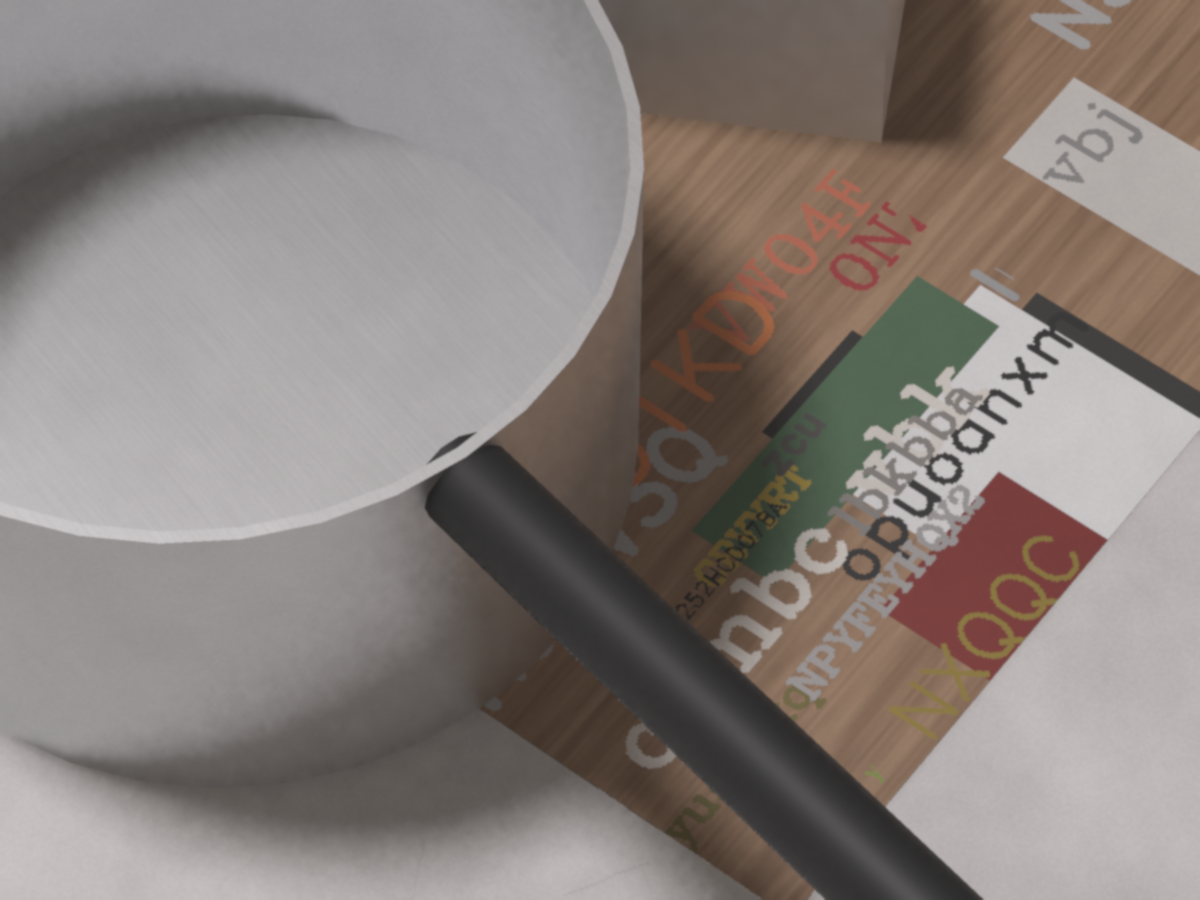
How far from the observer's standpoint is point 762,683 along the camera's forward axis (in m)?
1.163

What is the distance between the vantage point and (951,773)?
1150 millimetres

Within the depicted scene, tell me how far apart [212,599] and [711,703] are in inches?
4.98

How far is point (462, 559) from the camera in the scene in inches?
43.24

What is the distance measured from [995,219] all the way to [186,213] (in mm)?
202

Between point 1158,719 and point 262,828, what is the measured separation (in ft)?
0.691

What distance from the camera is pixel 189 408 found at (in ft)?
3.948

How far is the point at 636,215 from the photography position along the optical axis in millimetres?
1096

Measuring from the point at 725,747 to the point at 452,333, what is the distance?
0.235m

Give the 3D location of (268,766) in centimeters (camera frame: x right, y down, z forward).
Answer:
(-7.7, 7.3, 114.4)

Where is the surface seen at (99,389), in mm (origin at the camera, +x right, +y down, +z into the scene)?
(-122, -15, 1207)

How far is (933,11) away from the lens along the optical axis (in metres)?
1.268

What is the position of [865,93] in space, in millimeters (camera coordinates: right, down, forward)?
(66, -89, 1230)

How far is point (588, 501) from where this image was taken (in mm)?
1140

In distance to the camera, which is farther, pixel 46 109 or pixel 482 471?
pixel 46 109

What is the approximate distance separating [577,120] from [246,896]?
0.653ft

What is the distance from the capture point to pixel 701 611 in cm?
117.4

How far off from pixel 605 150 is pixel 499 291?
75 mm

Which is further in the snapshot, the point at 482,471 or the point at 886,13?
the point at 886,13

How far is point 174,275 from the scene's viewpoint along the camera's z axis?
1224 mm
